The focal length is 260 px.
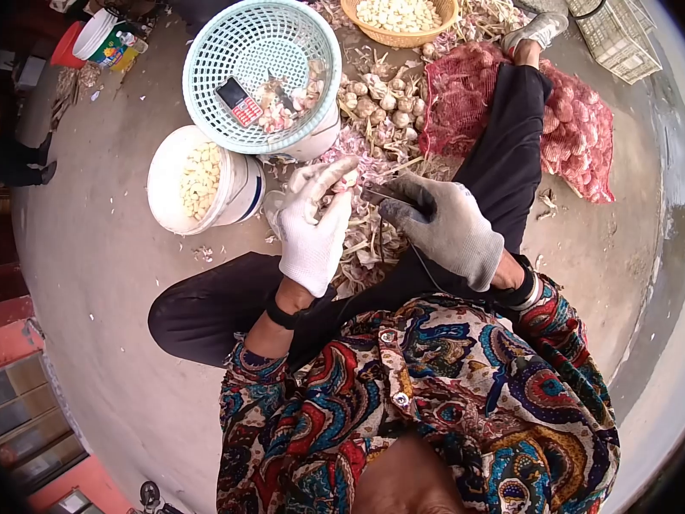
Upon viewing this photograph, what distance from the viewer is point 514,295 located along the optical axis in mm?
242

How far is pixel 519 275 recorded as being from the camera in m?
0.232

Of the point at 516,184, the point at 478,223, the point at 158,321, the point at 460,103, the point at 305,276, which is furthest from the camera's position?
the point at 460,103

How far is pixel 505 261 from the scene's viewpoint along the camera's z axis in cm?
23.2

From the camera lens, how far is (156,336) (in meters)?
0.354

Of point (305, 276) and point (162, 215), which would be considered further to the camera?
point (162, 215)

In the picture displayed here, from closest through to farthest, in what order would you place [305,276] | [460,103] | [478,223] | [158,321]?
[478,223], [305,276], [158,321], [460,103]

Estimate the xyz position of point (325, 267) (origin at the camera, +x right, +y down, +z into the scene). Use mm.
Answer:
(-18, 11, 275)

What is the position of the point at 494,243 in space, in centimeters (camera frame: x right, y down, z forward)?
(14.9, -1.1, 22.7)

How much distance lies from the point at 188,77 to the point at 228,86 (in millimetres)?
104

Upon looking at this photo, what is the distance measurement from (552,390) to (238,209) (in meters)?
0.720

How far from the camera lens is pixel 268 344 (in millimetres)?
319

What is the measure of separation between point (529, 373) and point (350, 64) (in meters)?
0.864

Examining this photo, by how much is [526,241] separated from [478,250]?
2.030 ft

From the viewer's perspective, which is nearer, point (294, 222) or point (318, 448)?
point (318, 448)

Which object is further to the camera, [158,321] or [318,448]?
[158,321]

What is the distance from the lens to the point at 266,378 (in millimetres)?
335

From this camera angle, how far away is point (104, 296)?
931 millimetres

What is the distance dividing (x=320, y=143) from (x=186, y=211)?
16.91 inches

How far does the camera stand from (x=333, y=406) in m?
0.244

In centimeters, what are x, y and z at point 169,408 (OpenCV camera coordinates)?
(-86.2, 78.0, 95.1)

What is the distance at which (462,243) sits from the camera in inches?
8.97

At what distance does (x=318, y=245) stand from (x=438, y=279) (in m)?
0.265
